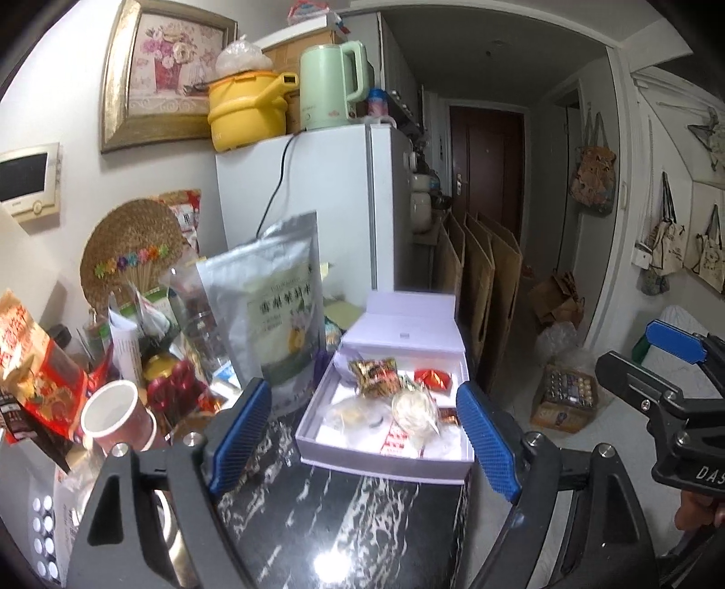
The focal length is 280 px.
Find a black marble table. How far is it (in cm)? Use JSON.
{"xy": [344, 517], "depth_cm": 26.2}
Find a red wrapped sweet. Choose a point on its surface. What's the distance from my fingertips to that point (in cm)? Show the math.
Where the fingertips would meet: pixel (360, 379), depth ≈ 13.1 cm
Red wrapped sweet: pixel (432, 378), depth ≈ 43.7 cm
Ahead = object depth - fingertip depth = 43.7 - 13.1 = 30.6 cm
Right of the fingertips ≈ 11.7 cm
Down from the fingertips ≈ 8.3 cm
Straight-line distance = √(ahead² + right² + down²) = √(30.6² + 11.7² + 8.3²) = 33.8 cm
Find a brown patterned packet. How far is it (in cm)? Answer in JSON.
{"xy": [375, 376], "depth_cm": 42.1}
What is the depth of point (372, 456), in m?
0.292
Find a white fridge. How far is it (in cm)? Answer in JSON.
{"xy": [313, 204], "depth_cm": 63.2}
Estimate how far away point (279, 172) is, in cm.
61.1
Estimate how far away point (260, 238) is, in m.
0.329
